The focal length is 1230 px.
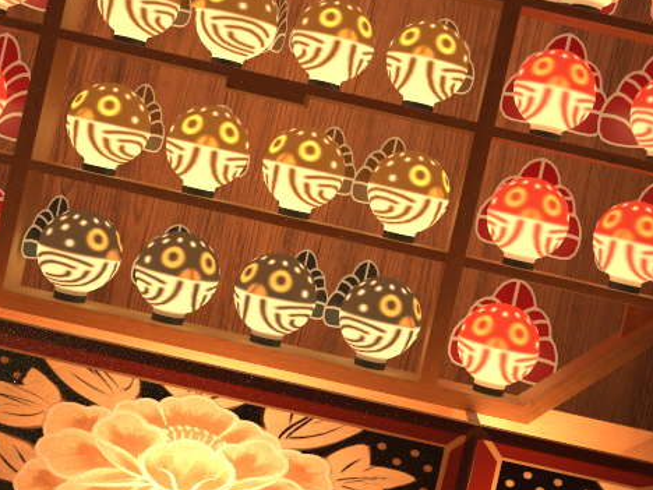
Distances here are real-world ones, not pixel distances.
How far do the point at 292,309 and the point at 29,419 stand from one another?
442mm

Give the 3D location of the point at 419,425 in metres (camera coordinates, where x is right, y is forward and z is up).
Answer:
(0.14, 1.91, -0.28)

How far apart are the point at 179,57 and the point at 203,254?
1.07 ft

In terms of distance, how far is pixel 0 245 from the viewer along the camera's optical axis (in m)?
2.06

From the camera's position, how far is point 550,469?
1905 mm

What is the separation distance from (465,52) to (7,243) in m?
0.82

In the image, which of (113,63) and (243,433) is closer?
(243,433)

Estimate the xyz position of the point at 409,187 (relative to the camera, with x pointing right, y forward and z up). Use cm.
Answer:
(14, 201, 9)

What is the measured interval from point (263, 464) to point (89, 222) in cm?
50

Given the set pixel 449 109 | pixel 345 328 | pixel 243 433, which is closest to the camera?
pixel 243 433

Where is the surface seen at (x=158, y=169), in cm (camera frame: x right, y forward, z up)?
(-36, 267, 16)

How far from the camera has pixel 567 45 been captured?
212cm

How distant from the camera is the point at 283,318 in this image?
80.5 inches

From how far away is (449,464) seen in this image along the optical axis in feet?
6.27

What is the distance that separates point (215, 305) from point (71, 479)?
0.79m

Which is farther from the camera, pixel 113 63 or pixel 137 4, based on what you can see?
pixel 113 63

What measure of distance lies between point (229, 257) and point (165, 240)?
61cm

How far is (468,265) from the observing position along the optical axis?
79.7 inches

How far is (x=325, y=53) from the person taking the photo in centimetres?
201

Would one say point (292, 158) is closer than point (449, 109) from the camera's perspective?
Yes

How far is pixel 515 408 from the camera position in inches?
79.9

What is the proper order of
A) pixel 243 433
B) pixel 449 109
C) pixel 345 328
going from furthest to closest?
1. pixel 449 109
2. pixel 345 328
3. pixel 243 433

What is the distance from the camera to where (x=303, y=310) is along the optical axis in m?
2.06
